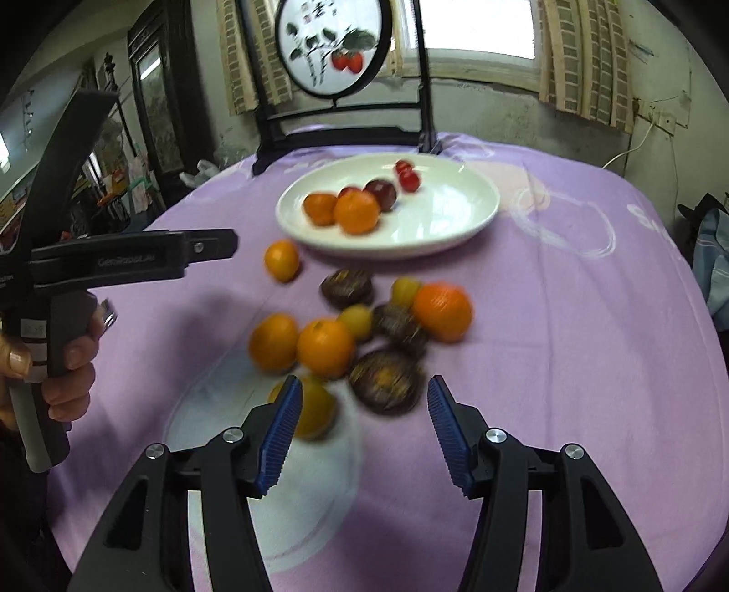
What's the 3D distance the surface at (182, 444) to the surface at (366, 473)? -> about 13.6 centimetres
Distance of the white plate @ (447, 214) from the lens? -> about 29.4 centimetres
Along the viewing direction, how far away is the surface at (576, 353)? -> about 16.5 centimetres
